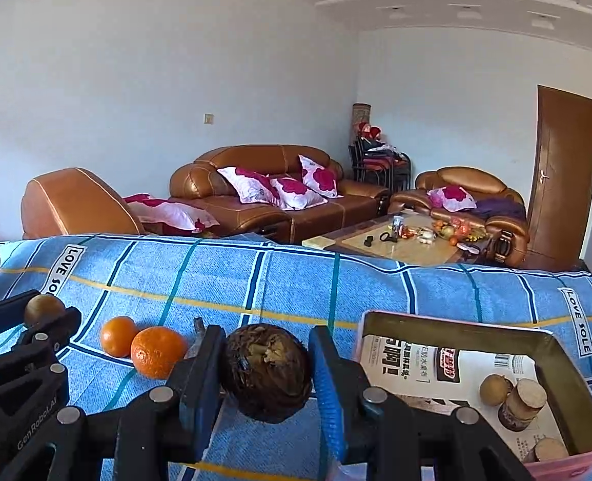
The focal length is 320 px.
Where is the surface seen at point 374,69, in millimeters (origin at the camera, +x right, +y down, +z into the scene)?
(1173, -2427, 3928)

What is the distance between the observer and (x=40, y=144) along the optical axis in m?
1.50

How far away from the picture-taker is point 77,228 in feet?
2.73

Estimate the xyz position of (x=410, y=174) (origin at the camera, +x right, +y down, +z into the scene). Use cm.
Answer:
(152.3, -87.4, 390.8)

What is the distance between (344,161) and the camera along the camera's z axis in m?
4.03

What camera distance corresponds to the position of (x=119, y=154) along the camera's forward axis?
1.98 meters

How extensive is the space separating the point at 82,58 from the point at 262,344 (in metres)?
2.42

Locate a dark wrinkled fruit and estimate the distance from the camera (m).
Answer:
(266, 379), 0.092 m

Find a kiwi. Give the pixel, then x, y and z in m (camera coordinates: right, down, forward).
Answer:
(494,389), at (0.159, 0.113, 0.190)

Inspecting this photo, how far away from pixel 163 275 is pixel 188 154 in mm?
2387

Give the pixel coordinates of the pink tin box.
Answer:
(569, 461)

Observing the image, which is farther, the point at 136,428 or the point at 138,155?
the point at 138,155

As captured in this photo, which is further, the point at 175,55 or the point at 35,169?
the point at 175,55

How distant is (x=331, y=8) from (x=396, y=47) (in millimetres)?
1050

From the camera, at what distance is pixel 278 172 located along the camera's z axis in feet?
9.24

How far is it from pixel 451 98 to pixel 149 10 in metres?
3.52

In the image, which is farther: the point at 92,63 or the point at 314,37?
the point at 314,37

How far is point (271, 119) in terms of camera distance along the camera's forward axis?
3050mm

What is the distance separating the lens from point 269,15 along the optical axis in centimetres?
269.2

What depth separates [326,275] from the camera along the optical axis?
30.9 cm
